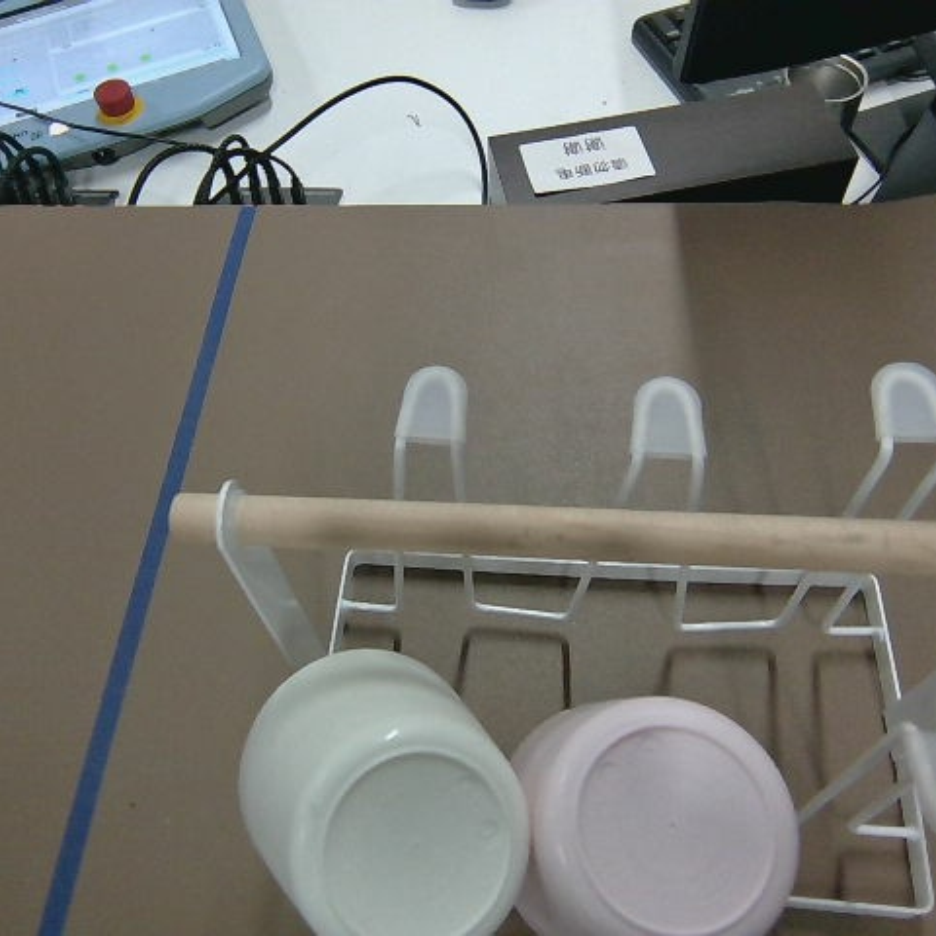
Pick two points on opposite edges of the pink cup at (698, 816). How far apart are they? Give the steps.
True size ≈ 6.0 cm
Edge pixels: (529, 816), (796, 816)
Apparent size = 796 − 529 = 267 px
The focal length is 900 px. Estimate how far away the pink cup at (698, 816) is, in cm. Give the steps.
Depth = focal length × true size / apparent size = 900 × 6.0 / 267 = 20.2 cm
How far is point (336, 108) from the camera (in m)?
0.742
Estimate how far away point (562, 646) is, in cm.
38.5
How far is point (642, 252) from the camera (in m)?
0.500
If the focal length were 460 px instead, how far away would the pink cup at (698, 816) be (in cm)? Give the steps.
Depth = focal length × true size / apparent size = 460 × 6.0 / 267 = 10.3 cm
